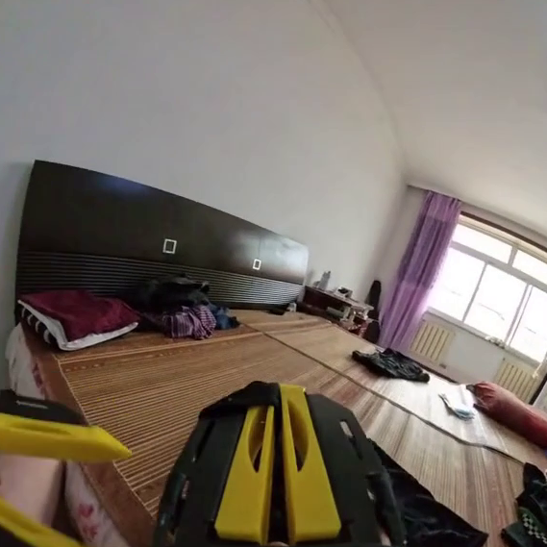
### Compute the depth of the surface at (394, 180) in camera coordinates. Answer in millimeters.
About 4609mm

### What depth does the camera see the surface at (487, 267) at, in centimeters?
About 445cm

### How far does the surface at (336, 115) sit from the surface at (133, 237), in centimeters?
About 246cm

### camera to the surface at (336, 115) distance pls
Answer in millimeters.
About 2745mm

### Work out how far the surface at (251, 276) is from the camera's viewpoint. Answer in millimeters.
About 2328mm

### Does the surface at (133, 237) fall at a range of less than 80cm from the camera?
No

